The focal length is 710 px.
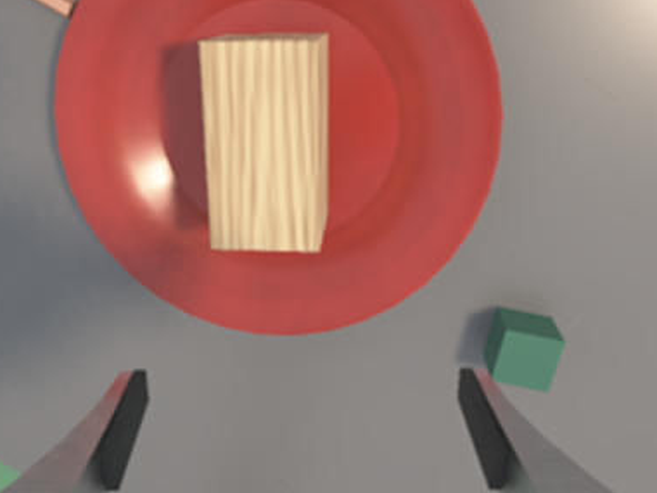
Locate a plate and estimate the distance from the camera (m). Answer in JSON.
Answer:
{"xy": [379, 102], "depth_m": 0.285}

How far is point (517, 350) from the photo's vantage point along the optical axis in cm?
29.5

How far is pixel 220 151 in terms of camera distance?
0.800ft

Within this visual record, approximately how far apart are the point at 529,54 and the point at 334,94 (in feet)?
0.253

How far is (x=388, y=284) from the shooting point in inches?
11.66

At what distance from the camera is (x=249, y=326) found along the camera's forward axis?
304mm

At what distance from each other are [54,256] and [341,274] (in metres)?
0.133

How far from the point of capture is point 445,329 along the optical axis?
32.0cm

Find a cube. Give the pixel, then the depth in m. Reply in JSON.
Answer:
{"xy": [523, 350], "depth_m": 0.295}

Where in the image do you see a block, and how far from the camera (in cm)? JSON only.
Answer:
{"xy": [265, 140], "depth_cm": 24.2}

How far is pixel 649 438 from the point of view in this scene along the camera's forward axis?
33.2cm

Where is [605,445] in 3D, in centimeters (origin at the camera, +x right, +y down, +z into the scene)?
(12.7, 9.2, 33.4)

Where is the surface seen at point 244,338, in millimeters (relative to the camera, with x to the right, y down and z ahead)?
(-39, 43, 328)

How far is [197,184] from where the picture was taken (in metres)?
0.301

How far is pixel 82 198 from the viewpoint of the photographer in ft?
0.949
